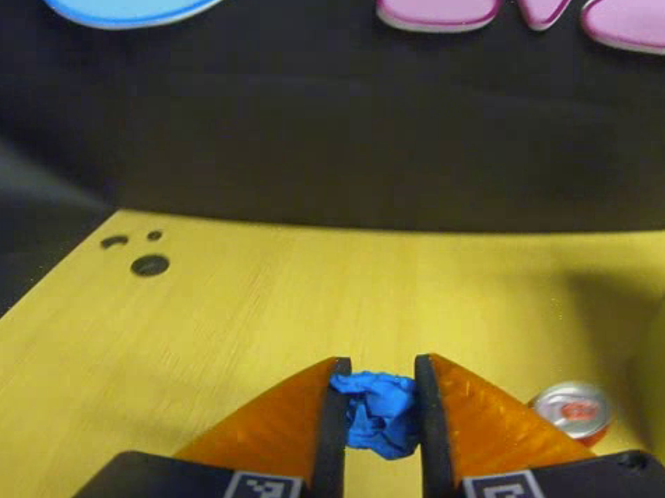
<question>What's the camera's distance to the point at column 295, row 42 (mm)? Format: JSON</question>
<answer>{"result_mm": 397}</answer>
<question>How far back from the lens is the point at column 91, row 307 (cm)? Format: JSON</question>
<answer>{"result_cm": 48.2}</answer>
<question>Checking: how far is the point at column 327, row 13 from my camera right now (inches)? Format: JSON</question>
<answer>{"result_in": 14.6}</answer>
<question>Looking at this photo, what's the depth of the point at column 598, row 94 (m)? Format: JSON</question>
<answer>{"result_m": 0.383}</answer>
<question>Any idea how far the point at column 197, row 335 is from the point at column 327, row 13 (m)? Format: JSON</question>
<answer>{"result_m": 0.394}</answer>
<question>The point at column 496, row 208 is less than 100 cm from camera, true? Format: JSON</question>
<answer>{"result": true}</answer>
